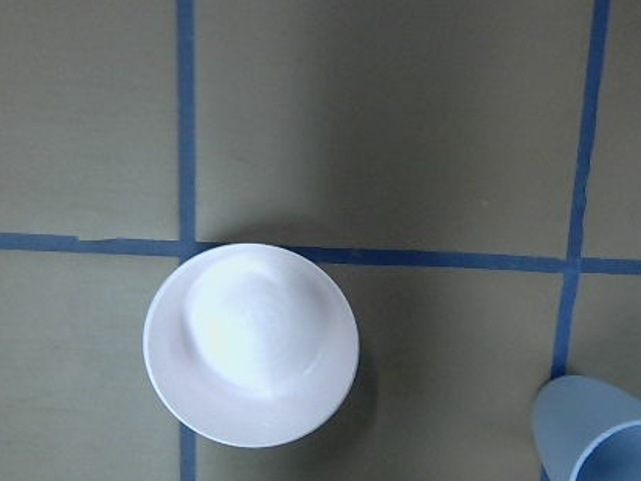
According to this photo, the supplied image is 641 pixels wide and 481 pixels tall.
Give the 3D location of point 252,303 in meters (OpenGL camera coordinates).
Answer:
(-0.041, -0.039, -0.449)

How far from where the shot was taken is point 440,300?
456mm

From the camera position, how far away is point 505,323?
0.46 metres

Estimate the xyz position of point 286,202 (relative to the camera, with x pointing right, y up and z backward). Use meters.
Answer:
(-0.020, 0.023, -0.443)

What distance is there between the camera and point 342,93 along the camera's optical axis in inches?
16.92

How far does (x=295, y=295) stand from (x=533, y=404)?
175 mm

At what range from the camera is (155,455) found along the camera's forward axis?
0.48 meters

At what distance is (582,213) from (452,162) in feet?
0.29

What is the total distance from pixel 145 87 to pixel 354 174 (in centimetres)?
12.9

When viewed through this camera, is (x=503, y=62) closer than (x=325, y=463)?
Yes

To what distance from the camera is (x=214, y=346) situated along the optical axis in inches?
17.84

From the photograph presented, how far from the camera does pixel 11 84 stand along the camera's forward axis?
1.409 feet

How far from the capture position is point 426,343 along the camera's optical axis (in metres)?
0.46

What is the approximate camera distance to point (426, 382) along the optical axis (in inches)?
18.40

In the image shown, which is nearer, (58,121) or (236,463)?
(58,121)

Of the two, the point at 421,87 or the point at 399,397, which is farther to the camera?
the point at 399,397

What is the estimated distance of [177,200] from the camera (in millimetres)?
443

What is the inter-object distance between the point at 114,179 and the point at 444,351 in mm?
228

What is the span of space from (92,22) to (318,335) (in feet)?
0.72

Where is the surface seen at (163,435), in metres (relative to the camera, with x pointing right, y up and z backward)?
(-0.100, -0.126, -0.474)

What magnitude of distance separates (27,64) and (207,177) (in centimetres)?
11.5
